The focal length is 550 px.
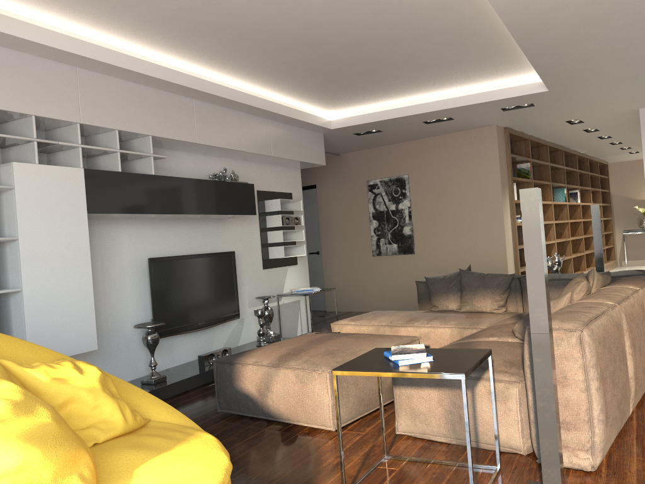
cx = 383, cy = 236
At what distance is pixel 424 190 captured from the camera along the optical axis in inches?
314

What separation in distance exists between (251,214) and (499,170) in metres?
3.42

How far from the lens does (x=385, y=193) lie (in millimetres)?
8327

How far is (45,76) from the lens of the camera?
12.2 ft

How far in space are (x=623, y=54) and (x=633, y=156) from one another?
850 cm

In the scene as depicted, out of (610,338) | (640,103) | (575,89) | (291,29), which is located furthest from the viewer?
(640,103)

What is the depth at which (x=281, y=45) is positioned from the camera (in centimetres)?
434

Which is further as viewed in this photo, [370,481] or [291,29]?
[291,29]

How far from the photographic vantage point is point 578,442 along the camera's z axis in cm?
248

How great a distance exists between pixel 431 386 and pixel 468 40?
2937mm

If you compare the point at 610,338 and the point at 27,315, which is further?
the point at 27,315

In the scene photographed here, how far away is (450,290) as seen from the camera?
4.96 meters

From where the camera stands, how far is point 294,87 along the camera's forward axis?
218 inches

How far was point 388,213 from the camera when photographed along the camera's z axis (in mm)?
8313

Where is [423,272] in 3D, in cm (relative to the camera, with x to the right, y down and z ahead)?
(58, 52, 805)

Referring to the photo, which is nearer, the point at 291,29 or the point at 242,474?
the point at 242,474

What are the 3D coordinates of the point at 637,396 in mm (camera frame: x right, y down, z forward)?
(1442, 911, 3152)

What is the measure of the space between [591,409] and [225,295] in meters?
3.94

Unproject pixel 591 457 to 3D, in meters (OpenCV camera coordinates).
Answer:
(0.93, 0.99, 2.47)

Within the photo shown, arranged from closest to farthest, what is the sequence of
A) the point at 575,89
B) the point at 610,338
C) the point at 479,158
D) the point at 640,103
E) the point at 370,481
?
1. the point at 370,481
2. the point at 610,338
3. the point at 575,89
4. the point at 640,103
5. the point at 479,158

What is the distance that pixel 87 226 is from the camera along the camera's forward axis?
391cm

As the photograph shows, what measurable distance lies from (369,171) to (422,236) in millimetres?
1343

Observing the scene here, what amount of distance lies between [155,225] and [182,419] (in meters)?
2.87
